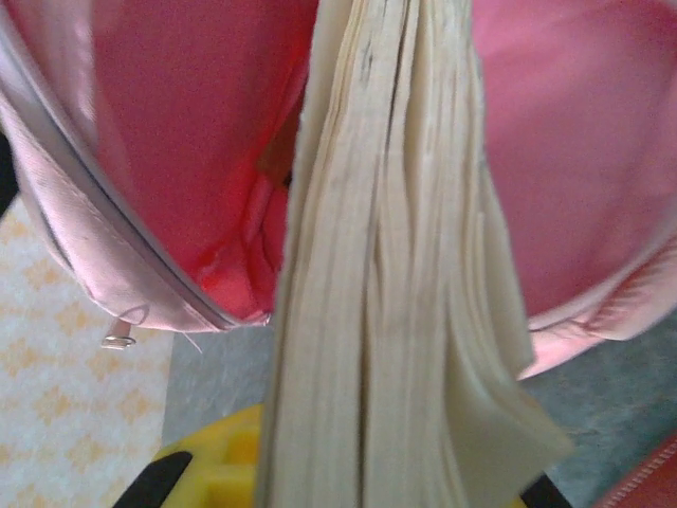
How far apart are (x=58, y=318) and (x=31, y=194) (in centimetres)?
69.7

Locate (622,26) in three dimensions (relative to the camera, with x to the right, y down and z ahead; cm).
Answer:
(13.1, -10.5, 19.3)

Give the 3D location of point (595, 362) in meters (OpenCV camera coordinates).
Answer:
(0.122, 0.054, 0.199)

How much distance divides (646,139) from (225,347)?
0.499 meters

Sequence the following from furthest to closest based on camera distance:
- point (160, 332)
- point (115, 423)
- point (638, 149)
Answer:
point (160, 332) → point (115, 423) → point (638, 149)

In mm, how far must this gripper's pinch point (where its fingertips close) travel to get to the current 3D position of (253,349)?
414

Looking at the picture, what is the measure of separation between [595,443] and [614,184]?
0.402ft

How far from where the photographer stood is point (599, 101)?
0.200 metres

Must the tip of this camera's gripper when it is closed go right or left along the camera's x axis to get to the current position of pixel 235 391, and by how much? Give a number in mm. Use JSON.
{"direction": "left", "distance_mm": 130}

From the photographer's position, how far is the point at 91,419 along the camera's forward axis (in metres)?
0.689

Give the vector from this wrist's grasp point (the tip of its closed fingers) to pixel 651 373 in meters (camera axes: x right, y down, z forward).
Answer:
(0.135, 0.019, 0.087)

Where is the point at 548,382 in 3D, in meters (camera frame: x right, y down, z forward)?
(0.107, 0.069, 0.214)

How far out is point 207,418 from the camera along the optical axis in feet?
1.786

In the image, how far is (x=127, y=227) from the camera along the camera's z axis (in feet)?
0.498

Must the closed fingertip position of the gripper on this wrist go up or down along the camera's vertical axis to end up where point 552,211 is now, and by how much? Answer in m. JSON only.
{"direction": "up", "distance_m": 0.055}

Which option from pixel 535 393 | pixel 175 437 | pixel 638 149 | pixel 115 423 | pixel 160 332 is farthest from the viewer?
pixel 160 332

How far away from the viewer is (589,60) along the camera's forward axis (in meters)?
0.201

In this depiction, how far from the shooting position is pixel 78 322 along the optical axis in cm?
72.7

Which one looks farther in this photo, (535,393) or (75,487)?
(75,487)

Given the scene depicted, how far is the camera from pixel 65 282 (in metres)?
0.734

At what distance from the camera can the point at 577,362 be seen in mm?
205

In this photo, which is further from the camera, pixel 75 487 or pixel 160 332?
pixel 160 332

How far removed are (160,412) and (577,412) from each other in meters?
0.751

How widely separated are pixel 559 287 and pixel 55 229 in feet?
0.710

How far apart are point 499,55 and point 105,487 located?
32.13 inches

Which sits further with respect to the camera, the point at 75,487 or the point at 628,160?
the point at 75,487

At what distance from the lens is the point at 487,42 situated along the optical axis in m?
0.218
